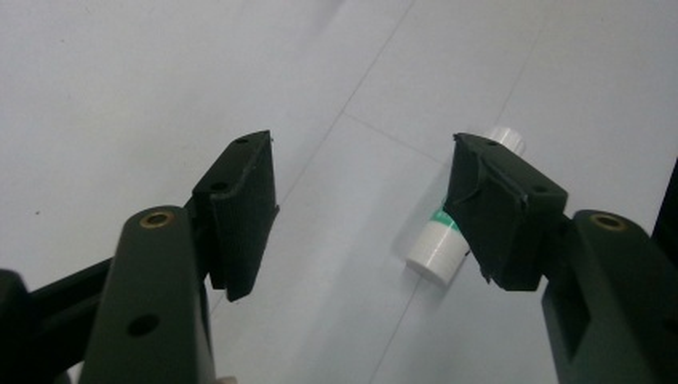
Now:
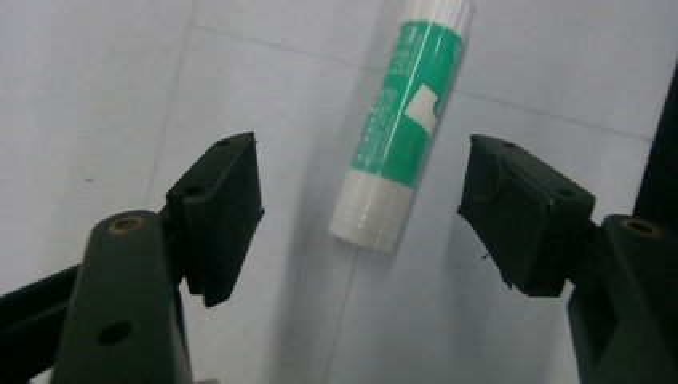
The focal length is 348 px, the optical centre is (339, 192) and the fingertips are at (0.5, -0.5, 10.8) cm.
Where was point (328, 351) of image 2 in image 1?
[378, 358]
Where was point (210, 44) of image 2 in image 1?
[349, 126]
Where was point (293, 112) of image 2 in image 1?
[392, 180]
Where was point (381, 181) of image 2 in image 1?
[450, 231]
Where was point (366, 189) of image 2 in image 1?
[440, 234]
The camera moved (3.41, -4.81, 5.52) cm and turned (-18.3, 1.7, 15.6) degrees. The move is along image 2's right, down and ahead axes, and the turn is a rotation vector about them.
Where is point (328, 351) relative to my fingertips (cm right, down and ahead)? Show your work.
Match in image 1: (378, 358)
Lens distortion: small
With the camera's turn undone = (378, 358) rotated by (18.3, -1.7, -15.6) degrees = (390, 224)
Disparity in y = 224 - 351 = -127 px
Pixels from centre = 224 - 192 = 32 px
Depth = (focal length * move down - pixels from centre * move ahead) / disparity = (348 * (-4.81) - 32 * 5.52) / (-127) = (-1673.88 - 176.64) / (-127) = -1850.52 / (-127) = 14.6 cm
Right of the camera = (x - centre x) * depth / focal length = (328 - 339) * 14.6 / 348 = -0.5 cm
Down from the camera = (y - centre y) * depth / focal length = (351 - 192) * 14.6 / 348 = 6.7 cm
Offset = (right, down, depth) - fingertips = (-0.5, 6.7, 14.6) - (0.5, -0.5, 10.8) = (-1.0, 7.2, 3.8) cm
Would the fingertips close on that exact spot? no
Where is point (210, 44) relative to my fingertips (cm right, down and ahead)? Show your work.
Match in image 1: (349, 126)
Lens distortion: small
With the camera's turn undone = (349, 126) rotated by (18.3, -1.7, -15.6) degrees = (303, 1)
Disparity in x = 303 - 210 = 93 px
Pixels from centre = 303 - 339 = -36 px
Depth = (focal length * move right - pixels from centre * move ahead) / disparity = (348 * 3.41 - (-36) * 5.52) / 93 = (1186.68 - (-198.72)) / 93 = 1385.4 / 93 = 14.9 cm
Right of the camera = (x - centre x) * depth / focal length = (210 - 339) * 14.9 / 348 = -5.5 cm
Down from the camera = (y - centre y) * depth / focal length = (44 - 192) * 14.9 / 348 = -6.3 cm
Offset = (right, down, depth) - fingertips = (-5.5, -6.3, 14.9) - (0.5, -0.5, 10.8) = (-6.0, -5.8, 4.1) cm
Would the fingertips close on that exact spot? no
